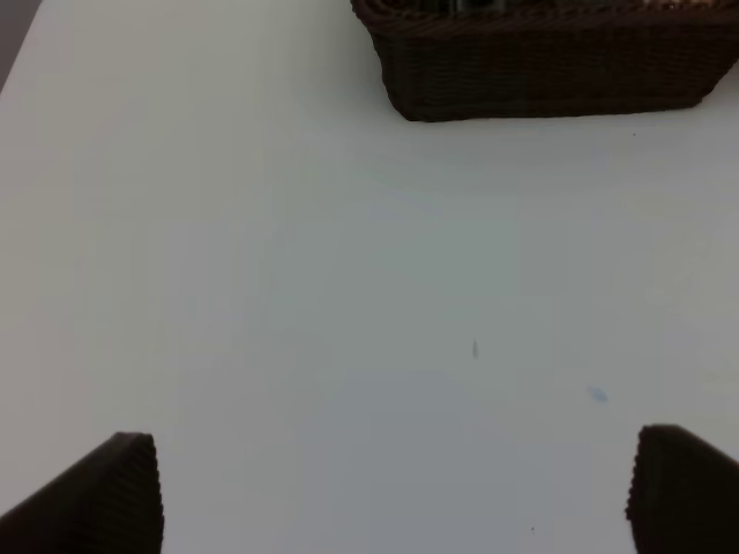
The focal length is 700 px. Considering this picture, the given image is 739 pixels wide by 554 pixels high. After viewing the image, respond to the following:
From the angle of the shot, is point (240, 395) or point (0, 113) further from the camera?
point (0, 113)

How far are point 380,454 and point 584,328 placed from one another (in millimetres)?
147

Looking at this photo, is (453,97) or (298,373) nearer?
(298,373)

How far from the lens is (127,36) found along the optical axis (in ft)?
1.890

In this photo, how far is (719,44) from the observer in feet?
1.508

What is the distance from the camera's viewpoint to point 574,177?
0.495 meters

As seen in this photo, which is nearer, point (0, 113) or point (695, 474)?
point (695, 474)

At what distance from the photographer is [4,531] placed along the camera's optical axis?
8.9 cm

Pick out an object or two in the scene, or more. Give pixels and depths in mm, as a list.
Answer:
- dark basket [544, 68]: 478 mm

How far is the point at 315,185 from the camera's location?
1.606ft

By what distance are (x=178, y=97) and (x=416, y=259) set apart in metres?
0.232

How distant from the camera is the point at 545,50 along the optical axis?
0.462 meters

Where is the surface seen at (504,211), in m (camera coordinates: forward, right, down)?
(0.477, 0.087, -0.048)

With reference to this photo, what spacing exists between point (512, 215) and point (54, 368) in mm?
301

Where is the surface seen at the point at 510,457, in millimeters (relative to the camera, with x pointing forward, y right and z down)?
(381, 73, 95)

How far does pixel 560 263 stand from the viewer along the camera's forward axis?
0.453 metres

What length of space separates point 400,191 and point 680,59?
0.206 m

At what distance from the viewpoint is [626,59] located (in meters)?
0.473
